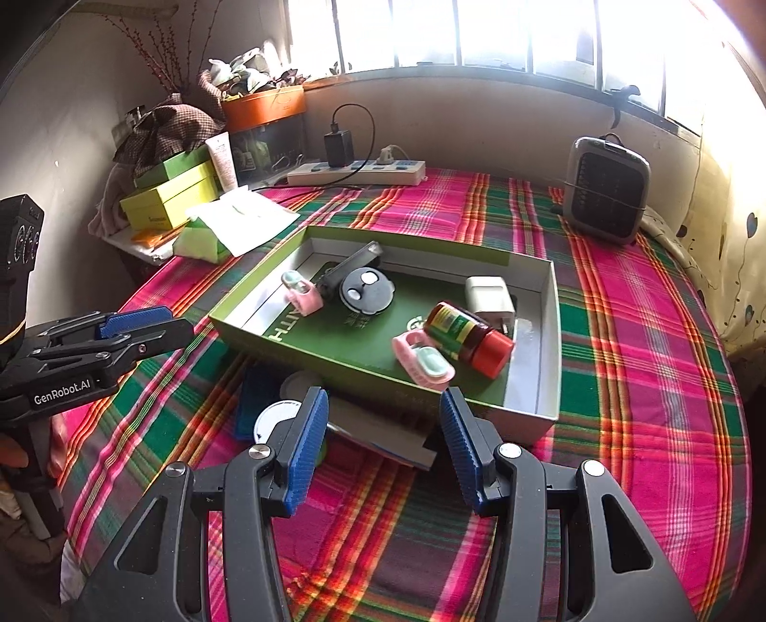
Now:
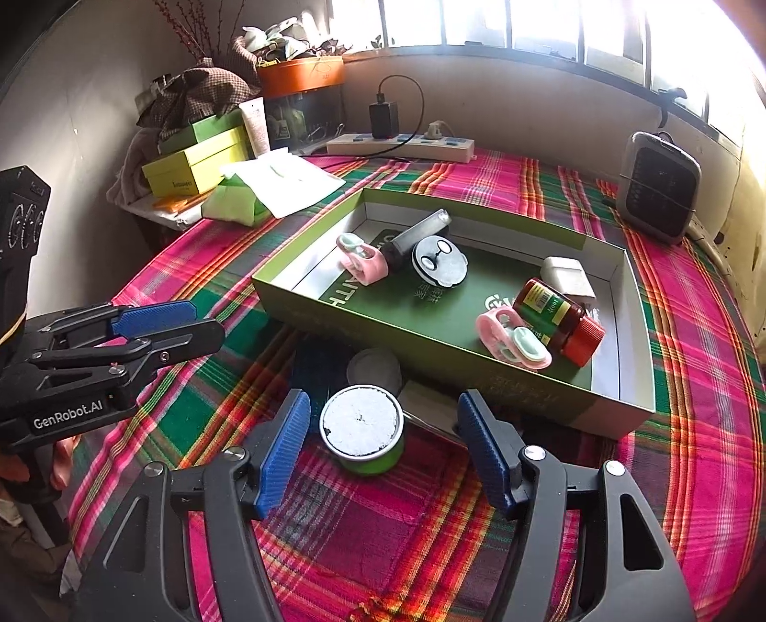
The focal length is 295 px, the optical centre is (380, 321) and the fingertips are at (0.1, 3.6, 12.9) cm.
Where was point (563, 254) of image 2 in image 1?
[487, 273]
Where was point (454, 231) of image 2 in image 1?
[388, 259]
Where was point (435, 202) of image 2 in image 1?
[369, 234]
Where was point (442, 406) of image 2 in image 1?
[362, 416]
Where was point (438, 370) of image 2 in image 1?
[355, 387]
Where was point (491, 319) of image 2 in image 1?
[401, 342]
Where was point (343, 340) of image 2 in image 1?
[280, 366]
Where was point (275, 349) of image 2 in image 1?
[232, 374]
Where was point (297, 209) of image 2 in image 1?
[256, 245]
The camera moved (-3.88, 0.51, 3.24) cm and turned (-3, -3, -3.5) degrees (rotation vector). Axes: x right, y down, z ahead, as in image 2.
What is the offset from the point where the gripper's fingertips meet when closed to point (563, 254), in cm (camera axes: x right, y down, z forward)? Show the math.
Same point in image 1: (487, 273)
Lens distortion: too large to triangulate
Estimated depth ≈ 20.3 cm
Right of the camera ≈ 14.9 cm
Down from the camera ≈ -5.5 cm
Offset = (right, down, depth) − fingertips = (14.9, -5.5, 20.3) − (0.1, 3.6, 12.9) = (14.8, -9.1, 7.4) cm
If I closed now, would that point be between the fingertips? no
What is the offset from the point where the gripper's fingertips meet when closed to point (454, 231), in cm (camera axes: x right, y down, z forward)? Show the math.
Same point in image 1: (388, 259)
Lens distortion: too large to triangulate
Estimated depth ≈ 24.5 cm
Right of the camera ≈ 6.5 cm
Down from the camera ≈ -7.9 cm
Offset = (right, down, depth) − fingertips = (6.5, -7.9, 24.5) − (0.1, 3.6, 12.9) = (6.4, -11.5, 11.6) cm
If I closed now, would that point be between the fingertips? no
